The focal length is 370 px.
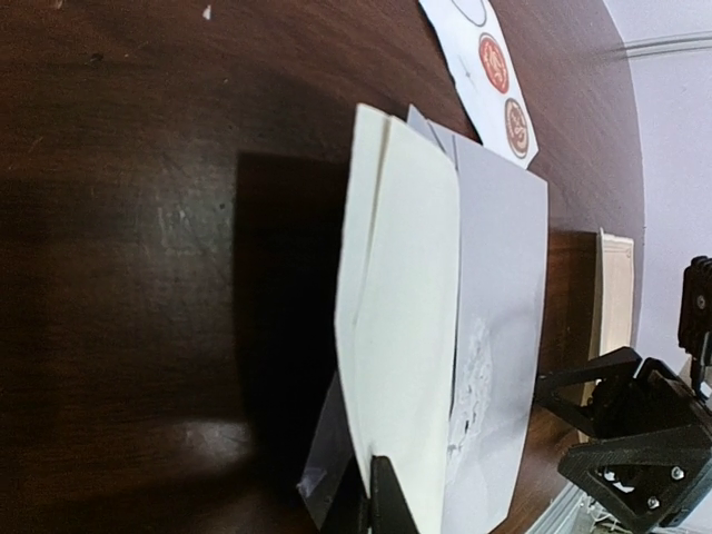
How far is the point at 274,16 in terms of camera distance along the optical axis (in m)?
0.085

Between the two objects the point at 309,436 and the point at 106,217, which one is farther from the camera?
the point at 309,436

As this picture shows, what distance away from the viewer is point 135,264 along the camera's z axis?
0.232 feet

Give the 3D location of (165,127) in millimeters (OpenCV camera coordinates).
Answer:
(-45, -34, 72)

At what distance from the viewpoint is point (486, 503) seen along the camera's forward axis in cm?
18.8

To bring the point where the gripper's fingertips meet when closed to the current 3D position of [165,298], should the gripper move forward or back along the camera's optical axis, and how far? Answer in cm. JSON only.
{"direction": "back", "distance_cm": 1.7}

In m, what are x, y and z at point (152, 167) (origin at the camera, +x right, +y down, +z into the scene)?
(-0.047, -0.024, 0.071)

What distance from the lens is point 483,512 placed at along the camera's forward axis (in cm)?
18.6

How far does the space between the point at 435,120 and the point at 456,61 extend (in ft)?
0.117

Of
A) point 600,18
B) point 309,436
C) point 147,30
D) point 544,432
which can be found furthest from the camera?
point 600,18

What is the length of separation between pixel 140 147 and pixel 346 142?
58mm

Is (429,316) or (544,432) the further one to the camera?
(544,432)

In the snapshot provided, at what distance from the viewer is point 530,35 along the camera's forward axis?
195 millimetres

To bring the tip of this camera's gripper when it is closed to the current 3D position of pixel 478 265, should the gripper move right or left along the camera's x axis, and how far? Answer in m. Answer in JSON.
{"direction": "right", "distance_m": 0.045}

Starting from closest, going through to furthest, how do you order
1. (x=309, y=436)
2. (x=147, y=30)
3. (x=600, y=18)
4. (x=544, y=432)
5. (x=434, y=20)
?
(x=147, y=30) < (x=309, y=436) < (x=434, y=20) < (x=544, y=432) < (x=600, y=18)

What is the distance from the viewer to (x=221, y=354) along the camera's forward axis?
0.280 feet

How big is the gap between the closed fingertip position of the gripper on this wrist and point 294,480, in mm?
25

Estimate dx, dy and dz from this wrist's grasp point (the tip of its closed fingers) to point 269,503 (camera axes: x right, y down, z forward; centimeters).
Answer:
(-3.0, 1.4, 0.2)

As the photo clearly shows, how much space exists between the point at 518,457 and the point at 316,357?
0.178 metres

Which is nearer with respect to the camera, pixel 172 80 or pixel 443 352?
pixel 172 80

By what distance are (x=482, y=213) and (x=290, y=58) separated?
9.6cm

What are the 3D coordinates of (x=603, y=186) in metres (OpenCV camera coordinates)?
(0.233, -0.090, 0.309)

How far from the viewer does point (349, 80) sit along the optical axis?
10.5 cm

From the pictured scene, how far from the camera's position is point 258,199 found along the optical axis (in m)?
0.089

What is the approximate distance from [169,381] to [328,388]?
4.6 cm

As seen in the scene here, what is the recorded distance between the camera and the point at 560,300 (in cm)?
23.1

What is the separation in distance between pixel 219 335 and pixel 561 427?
0.968ft
